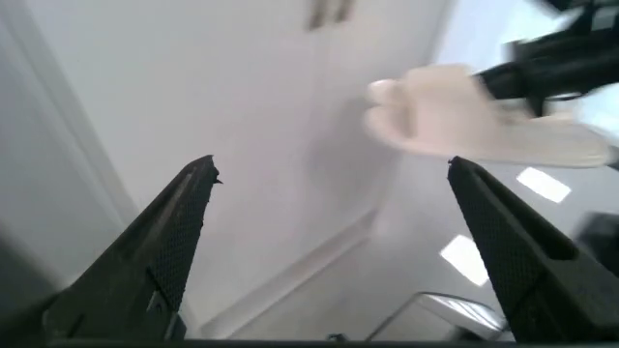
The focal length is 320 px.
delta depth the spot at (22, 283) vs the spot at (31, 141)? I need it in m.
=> 0.091
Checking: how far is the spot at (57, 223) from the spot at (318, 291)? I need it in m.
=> 0.529
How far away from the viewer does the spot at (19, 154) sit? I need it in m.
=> 0.406
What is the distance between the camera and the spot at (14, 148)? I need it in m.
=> 0.398
